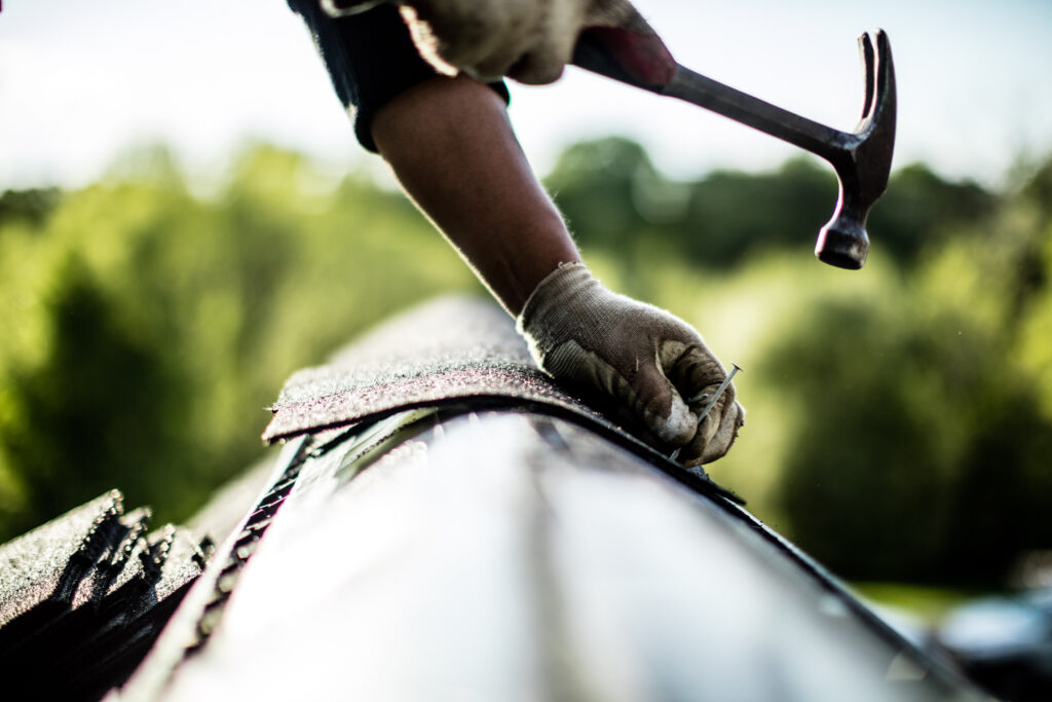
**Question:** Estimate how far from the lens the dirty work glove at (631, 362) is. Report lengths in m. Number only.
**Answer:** 0.606

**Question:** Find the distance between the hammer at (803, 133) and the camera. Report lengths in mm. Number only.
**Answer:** 693

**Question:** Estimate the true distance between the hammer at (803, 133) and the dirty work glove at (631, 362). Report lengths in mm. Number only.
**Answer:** 209

